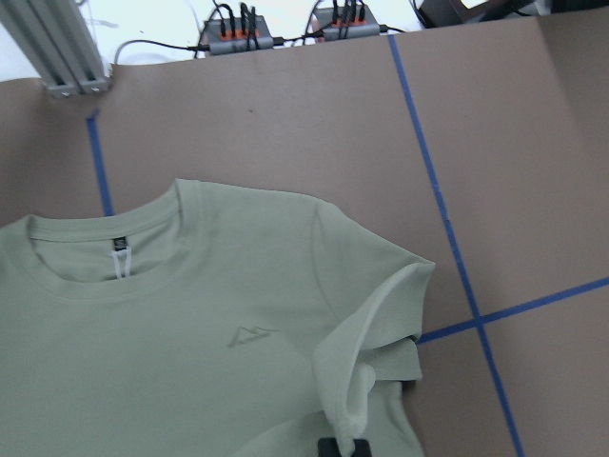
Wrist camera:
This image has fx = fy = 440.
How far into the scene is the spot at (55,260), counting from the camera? approx. 47.2 centimeters
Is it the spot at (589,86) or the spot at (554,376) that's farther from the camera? the spot at (589,86)
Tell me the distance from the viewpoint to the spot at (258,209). approx. 52.4 centimeters
